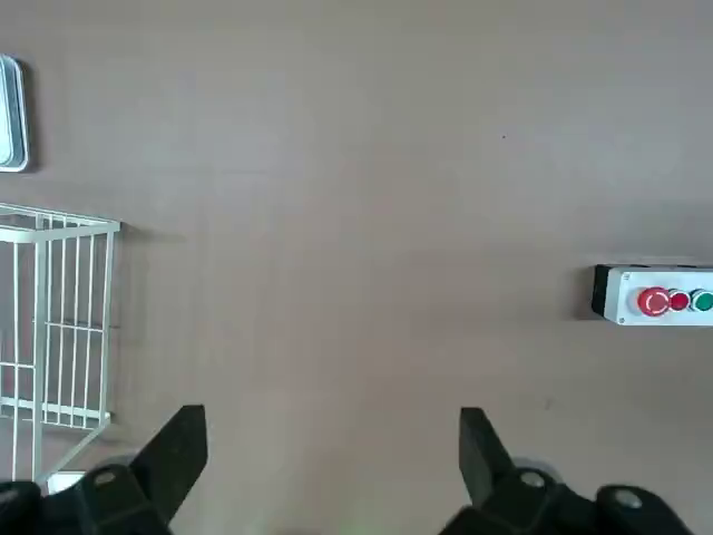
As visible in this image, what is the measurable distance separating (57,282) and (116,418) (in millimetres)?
225

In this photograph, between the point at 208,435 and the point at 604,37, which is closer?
the point at 604,37

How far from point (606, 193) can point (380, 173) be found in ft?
1.038

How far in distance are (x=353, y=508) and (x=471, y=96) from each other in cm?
64.3

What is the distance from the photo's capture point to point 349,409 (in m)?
0.657

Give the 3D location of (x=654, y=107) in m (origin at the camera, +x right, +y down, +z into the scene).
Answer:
(0.399, -0.224, 0.577)

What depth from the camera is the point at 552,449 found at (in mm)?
664

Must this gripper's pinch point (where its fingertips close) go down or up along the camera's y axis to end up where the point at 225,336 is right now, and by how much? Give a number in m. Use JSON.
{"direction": "down", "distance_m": 0.042}

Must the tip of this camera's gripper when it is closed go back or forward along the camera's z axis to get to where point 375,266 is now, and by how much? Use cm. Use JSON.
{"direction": "forward", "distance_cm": 46.3}

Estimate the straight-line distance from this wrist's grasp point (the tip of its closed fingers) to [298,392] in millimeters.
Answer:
521

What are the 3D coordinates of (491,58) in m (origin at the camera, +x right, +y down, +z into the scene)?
(0.177, -0.285, 0.568)

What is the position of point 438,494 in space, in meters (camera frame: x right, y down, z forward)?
(0.126, 0.349, 0.680)

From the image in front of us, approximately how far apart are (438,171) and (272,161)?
229mm

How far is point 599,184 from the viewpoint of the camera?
0.595 metres

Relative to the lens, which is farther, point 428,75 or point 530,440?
point 530,440

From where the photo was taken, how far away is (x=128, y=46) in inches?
22.47

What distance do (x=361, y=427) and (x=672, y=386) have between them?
473 millimetres

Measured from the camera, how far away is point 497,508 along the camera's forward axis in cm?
8.4

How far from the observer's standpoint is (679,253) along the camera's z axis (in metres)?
0.611

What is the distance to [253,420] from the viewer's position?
2.173 feet

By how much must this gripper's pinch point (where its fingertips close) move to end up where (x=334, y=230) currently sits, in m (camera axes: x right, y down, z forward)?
(-0.025, -0.112, 0.454)

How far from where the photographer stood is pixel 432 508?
0.684m

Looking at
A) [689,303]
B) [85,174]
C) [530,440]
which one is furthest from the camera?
[530,440]

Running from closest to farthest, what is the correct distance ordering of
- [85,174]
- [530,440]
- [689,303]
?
[689,303], [85,174], [530,440]

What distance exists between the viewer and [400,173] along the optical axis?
596 millimetres

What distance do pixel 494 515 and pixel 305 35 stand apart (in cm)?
61.3
